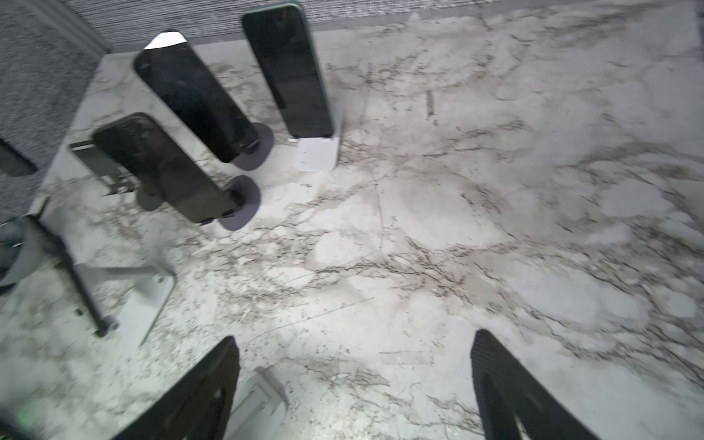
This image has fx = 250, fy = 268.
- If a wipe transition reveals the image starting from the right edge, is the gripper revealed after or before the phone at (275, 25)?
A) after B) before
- B
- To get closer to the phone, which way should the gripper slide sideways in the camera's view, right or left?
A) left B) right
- A
